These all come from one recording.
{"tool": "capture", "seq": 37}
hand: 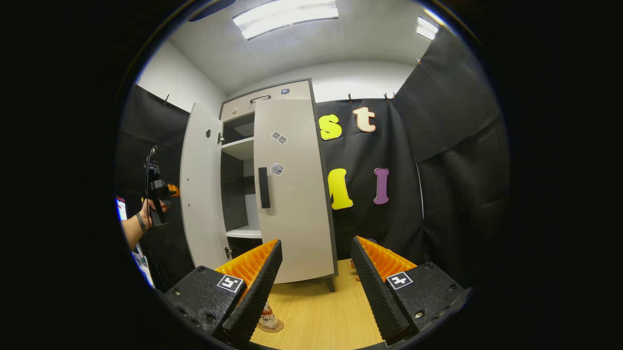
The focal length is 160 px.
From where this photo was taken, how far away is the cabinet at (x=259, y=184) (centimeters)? Roughly 46.7 cm.
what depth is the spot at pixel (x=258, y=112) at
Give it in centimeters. Roughly 52.1 cm.
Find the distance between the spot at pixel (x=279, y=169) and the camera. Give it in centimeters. Roughly 49.5 cm.
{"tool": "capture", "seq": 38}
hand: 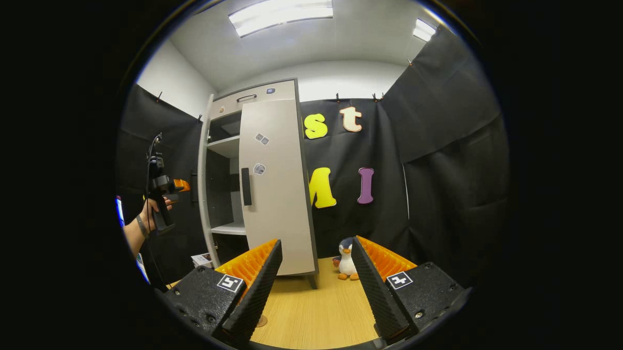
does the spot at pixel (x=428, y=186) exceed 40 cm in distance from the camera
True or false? True.
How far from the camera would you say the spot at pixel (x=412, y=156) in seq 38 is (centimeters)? Roughly 102.2 cm.
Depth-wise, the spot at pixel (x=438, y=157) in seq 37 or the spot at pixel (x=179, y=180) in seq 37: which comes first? The spot at pixel (x=179, y=180) in seq 37.
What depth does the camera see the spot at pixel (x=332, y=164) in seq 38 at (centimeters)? Roughly 114.5 cm.
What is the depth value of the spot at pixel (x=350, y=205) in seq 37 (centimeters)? Roughly 105.8 cm.
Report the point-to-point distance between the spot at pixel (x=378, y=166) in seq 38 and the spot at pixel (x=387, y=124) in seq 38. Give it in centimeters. Roughly 47.7 cm.
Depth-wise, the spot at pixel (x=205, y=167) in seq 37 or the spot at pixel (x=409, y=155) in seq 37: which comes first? The spot at pixel (x=205, y=167) in seq 37.
